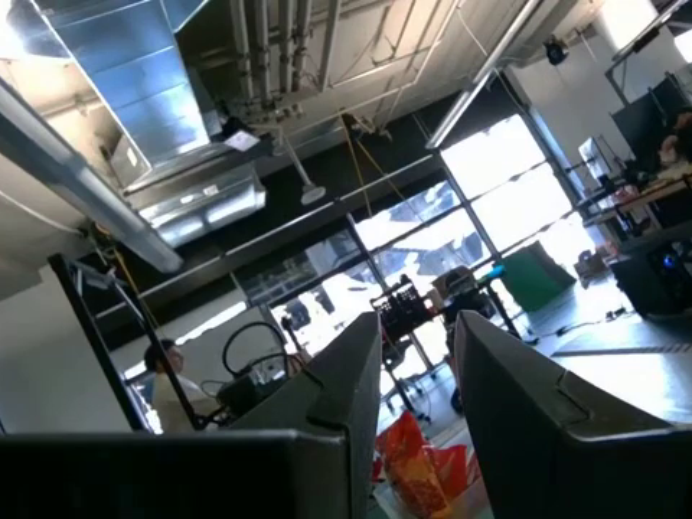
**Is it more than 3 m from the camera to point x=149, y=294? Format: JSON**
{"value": true}

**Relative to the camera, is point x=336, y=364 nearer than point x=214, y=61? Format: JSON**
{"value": true}

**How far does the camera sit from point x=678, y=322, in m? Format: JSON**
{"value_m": 2.66}

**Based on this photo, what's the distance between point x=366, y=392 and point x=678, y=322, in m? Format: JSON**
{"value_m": 3.30}

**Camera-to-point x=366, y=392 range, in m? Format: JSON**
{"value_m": 0.08}

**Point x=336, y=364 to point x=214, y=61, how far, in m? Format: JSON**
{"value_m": 3.51}

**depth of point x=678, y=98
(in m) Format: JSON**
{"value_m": 2.99}

